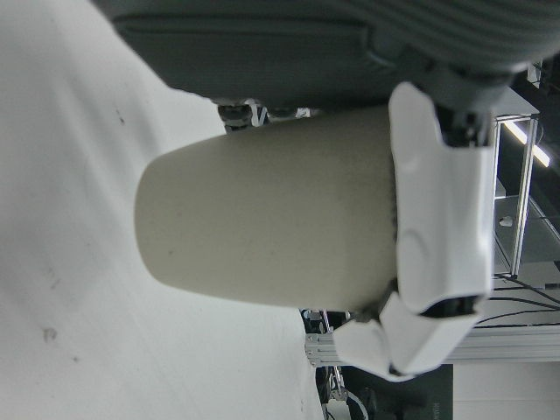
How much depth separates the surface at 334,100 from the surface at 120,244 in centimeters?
12.2cm

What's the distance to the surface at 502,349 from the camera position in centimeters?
72.8cm

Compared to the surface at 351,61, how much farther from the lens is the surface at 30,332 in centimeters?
7.6cm

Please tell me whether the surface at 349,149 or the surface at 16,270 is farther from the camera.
the surface at 16,270

